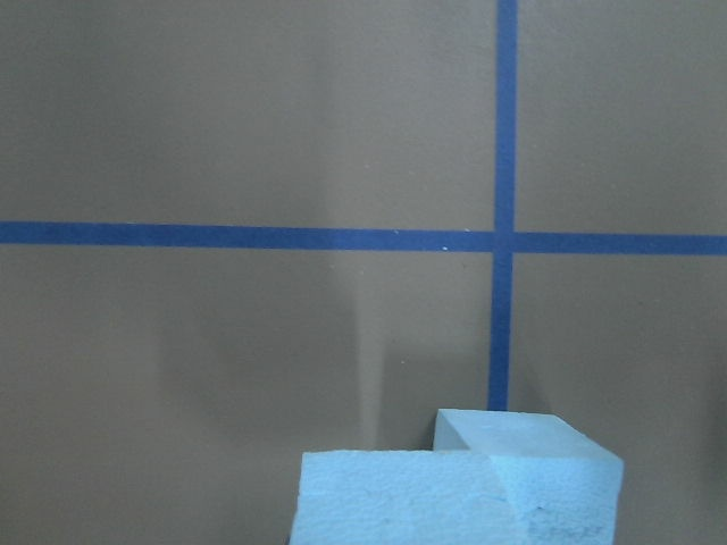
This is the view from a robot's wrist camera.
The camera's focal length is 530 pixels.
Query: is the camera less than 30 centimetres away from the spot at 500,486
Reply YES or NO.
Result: YES.
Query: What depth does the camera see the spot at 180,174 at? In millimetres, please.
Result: Estimated at 239 millimetres.
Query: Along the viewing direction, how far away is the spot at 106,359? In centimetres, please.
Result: 23.9 centimetres.
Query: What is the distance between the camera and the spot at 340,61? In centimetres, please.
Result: Roughly 24.4 centimetres from the viewpoint.
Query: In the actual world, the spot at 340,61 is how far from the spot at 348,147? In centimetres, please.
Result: About 3.9 centimetres, straight-line.
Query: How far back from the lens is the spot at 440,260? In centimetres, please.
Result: Roughly 25.3 centimetres.
